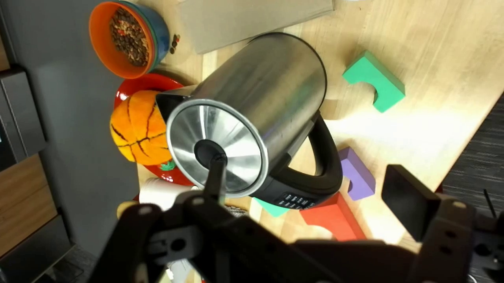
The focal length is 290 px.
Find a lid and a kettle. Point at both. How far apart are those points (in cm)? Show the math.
Lid: at (210, 132), depth ≈ 27.3 cm
Kettle: at (242, 118), depth ≈ 26.0 cm
Difference across the image ≈ 3.3 cm
Depth difference = 27.3 - 26.0 = 1.3 cm
Distance = √(difference across the image² + depth difference²) = √(3.3² + 1.3²) = 3.5 cm
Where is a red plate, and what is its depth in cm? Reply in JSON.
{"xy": [152, 81], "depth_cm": 53.2}
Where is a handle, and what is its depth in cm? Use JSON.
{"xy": [324, 183], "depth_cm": 33.4}
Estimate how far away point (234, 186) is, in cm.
29.4
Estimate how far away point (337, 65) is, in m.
0.42
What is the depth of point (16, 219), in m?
2.58
